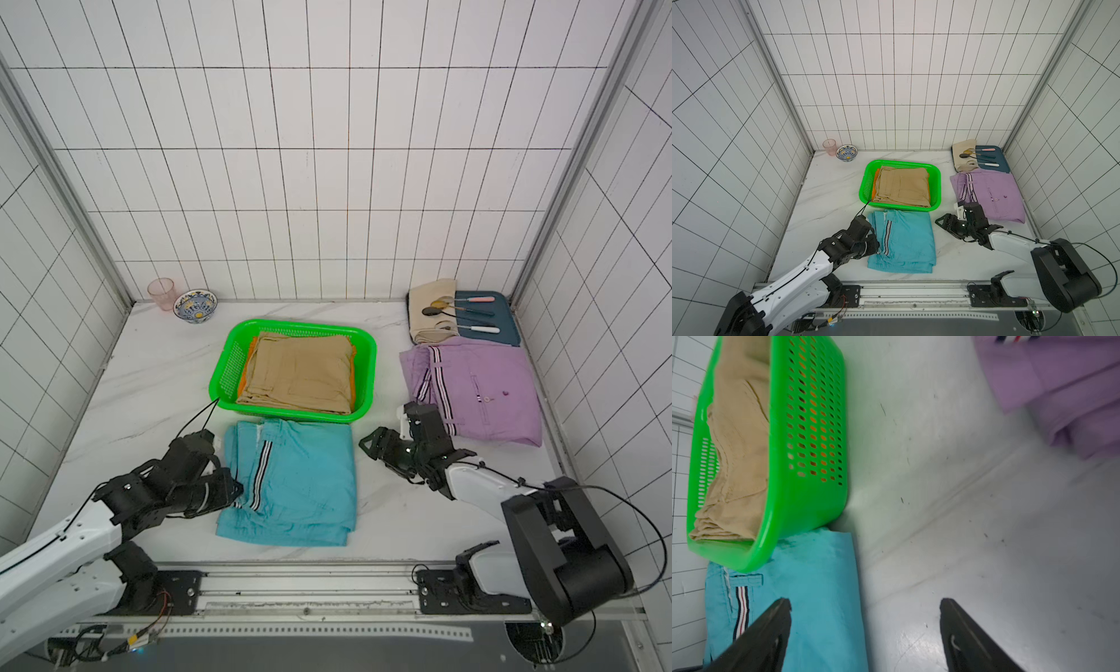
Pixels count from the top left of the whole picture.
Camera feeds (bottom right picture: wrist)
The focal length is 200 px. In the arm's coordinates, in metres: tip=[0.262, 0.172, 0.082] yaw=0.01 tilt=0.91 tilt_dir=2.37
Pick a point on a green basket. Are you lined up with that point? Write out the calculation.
Green basket: at (810, 429)
Going straight down, the gripper lands at: (932, 580)
Gap right in the picture ≈ -0.073 m
Gap up in the picture ≈ 0.112 m
Picture right, in the arm's axes = (cos(yaw), sin(yaw)) = (cos(0.01), sin(0.01)) = (1.000, 0.010)
Picture up, in the arm's axes = (-sin(yaw), cos(yaw)) = (-0.010, 1.000)
Move = gap right * picture right + gap up * picture up = -0.073 * (1.000, 0.010) + 0.112 * (-0.010, 1.000) = (-0.074, 0.111) m
Goal = tip + move = (0.262, 0.172) + (-0.074, 0.111) = (0.188, 0.283) m
Distance to move = sqrt((-0.074)^2 + 0.111^2) = 0.133 m
Lined up (within 0.02 m)? 0.133 >= 0.02, so no
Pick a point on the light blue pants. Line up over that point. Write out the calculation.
Light blue pants: at (810, 580)
Going straight down, the gripper lands at: (932, 580)
Gap right in the picture ≈ -0.109 m
Gap up in the picture ≈ -0.013 m
Picture right, in the arm's axes = (cos(yaw), sin(yaw)) = (cos(0.01), sin(0.01)) = (1.000, 0.010)
Picture up, in the arm's axes = (-sin(yaw), cos(yaw)) = (-0.010, 1.000)
Move = gap right * picture right + gap up * picture up = -0.109 * (1.000, 0.010) + (-0.013) * (-0.010, 1.000) = (-0.109, -0.014) m
Goal = tip + move = (0.262, 0.172) + (-0.109, -0.014) = (0.153, 0.158) m
Distance to move = sqrt((-0.109)^2 + (-0.014)^2) = 0.110 m
Lined up to begin with (within 0.02 m)? 0.110 >= 0.02, so no
